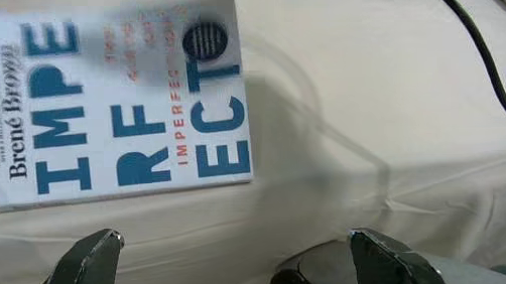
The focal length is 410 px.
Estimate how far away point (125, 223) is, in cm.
32.1
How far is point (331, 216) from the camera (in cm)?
35.5
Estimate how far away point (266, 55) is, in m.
0.436
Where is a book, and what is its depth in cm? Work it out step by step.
Pixel: (114, 103)
Edge pixels: (103, 11), (121, 195)
Apparent span = √((121 - 103)² + (195 - 11)²) = 185 px
True span ≈ 15.6 cm
Depth = focal length × true span / apparent span = 410 × 15.6 / 185 = 34.6 cm
